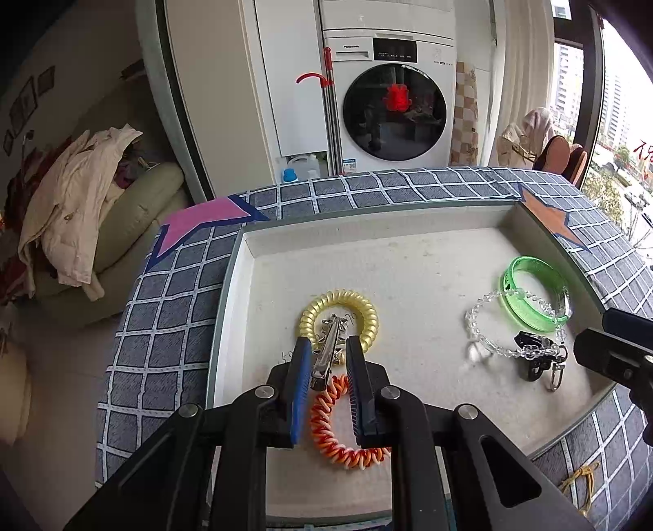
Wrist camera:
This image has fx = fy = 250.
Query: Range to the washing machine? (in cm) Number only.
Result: 91.2
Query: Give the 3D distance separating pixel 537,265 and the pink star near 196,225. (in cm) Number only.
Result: 39.0
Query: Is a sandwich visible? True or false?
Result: False
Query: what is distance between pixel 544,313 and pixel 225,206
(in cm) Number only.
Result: 37.3
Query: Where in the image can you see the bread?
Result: Bread not visible
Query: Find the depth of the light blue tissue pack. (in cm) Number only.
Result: Not visible
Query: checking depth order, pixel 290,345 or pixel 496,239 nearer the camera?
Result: pixel 290,345
